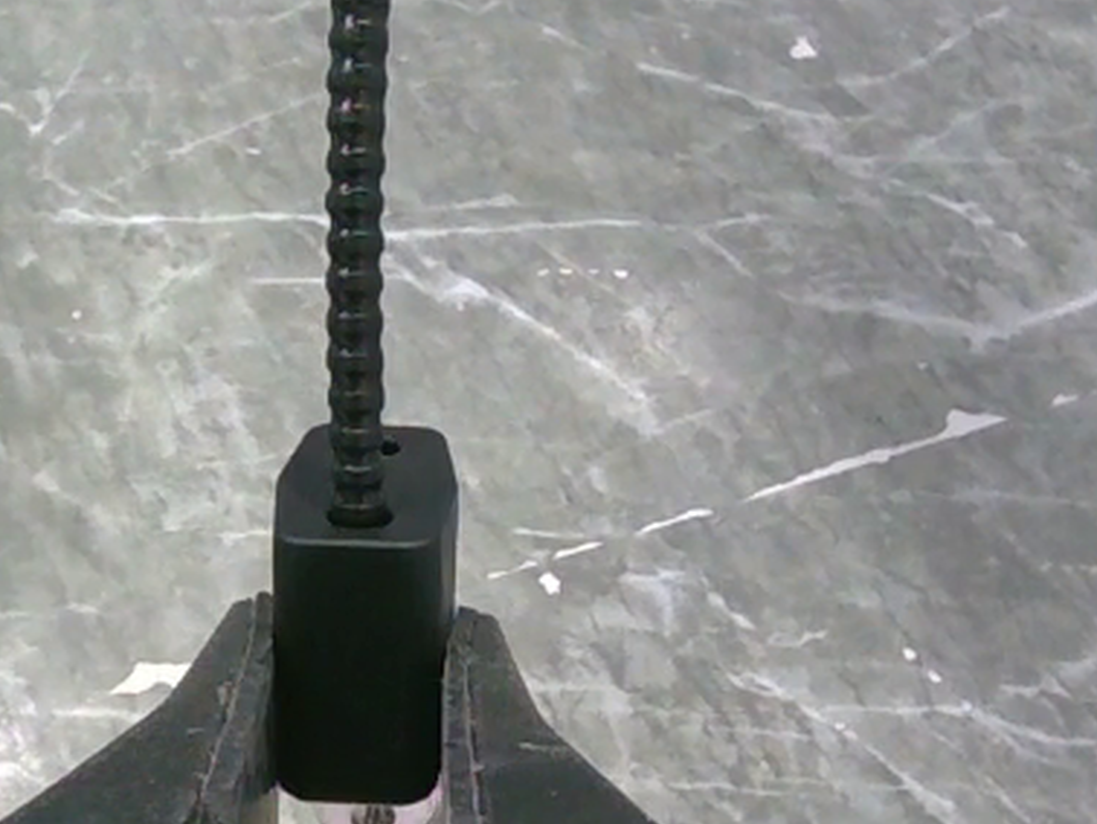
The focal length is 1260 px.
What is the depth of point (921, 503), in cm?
44.3
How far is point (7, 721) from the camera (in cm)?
42.4
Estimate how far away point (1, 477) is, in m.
0.46
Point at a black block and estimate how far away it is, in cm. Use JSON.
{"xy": [358, 575], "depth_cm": 12.2}
